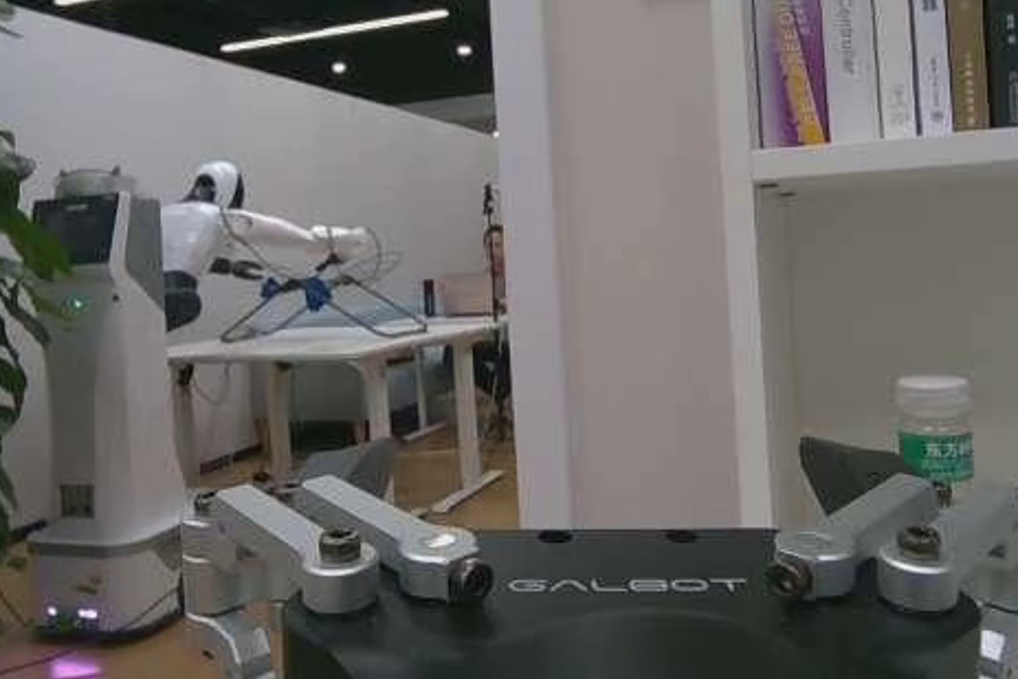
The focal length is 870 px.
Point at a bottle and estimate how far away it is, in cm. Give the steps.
Location: (935, 403)
Edge pixels: (897, 437), (969, 434)
Apparent size = √((969 - 897)² + (437 - 434)²) = 72 px
Actual size ≈ 3.9 cm
Distance = focal length · actual size / apparent size = 870 · 3.9 / 72 = 47.1 cm
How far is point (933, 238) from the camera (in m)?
0.691
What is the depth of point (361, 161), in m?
5.383
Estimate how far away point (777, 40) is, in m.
0.556
